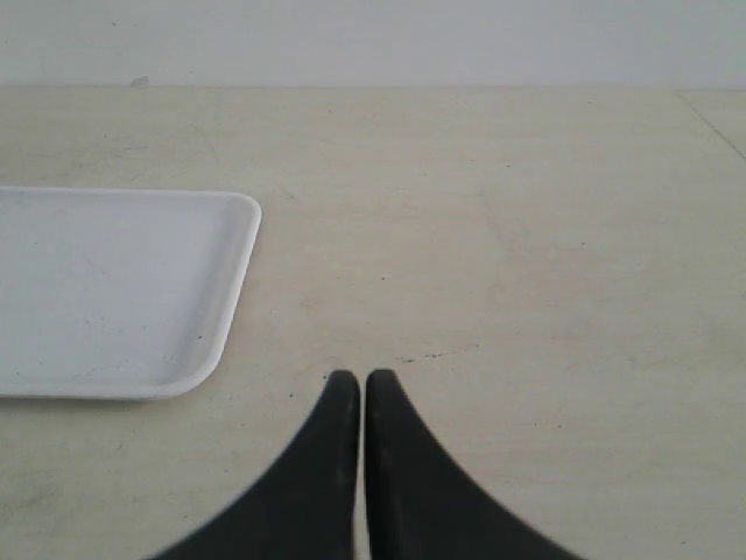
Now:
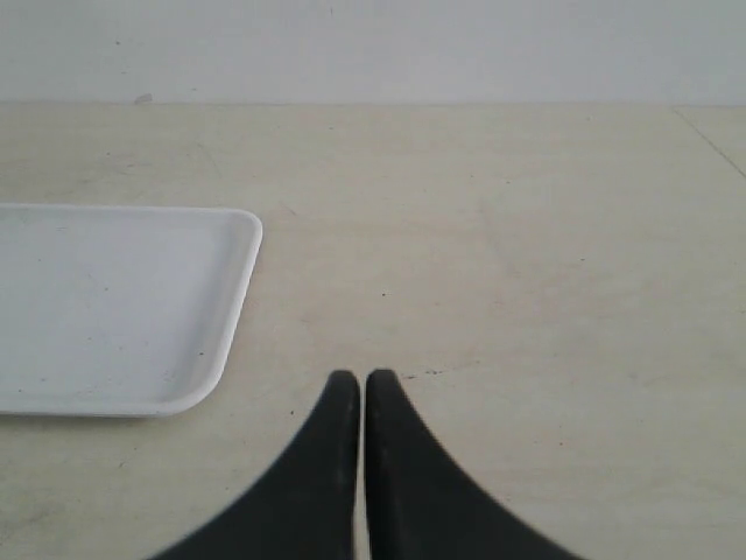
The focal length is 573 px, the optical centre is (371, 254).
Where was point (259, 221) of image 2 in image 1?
[257, 204]
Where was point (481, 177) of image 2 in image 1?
[482, 162]
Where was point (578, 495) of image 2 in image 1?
[577, 477]
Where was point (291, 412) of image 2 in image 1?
[291, 395]
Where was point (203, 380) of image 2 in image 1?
[202, 363]
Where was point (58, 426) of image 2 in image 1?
[57, 408]
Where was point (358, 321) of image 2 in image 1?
[357, 305]
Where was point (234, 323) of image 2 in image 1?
[233, 307]
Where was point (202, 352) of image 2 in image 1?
[200, 336]
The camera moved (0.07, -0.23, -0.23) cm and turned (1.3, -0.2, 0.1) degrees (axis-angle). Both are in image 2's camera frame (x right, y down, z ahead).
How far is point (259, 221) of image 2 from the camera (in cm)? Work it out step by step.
In image 1: (257, 204)
Lens distortion: small
With the camera's turn undone = (257, 204) rotated by (-1.3, 0.2, -0.1) degrees = (259, 217)
Disparity in y = 217 - 221 = -4 px, too small to triangulate
Estimated depth: about 45.6 cm
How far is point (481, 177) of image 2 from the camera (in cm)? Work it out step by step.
In image 1: (482, 162)
Lens distortion: small
With the camera's turn undone = (482, 162) rotated by (-1.3, 0.2, -0.1) degrees = (484, 175)
Disparity in x = 484 - 481 = 3 px, too small to triangulate
Estimated depth: about 51.2 cm
